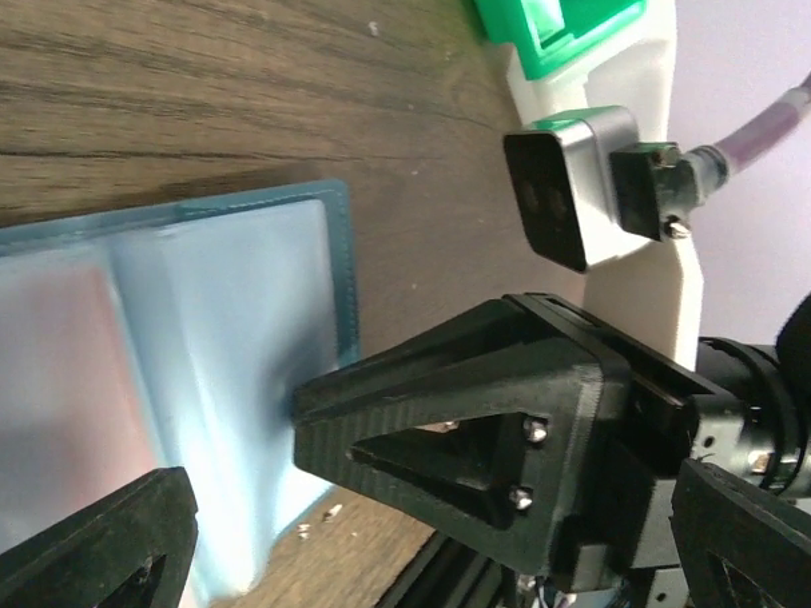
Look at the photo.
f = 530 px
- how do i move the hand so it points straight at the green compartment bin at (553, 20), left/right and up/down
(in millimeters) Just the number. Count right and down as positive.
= (60, -92)
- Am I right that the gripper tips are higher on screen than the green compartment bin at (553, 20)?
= no
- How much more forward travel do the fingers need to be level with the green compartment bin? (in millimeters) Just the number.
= 220
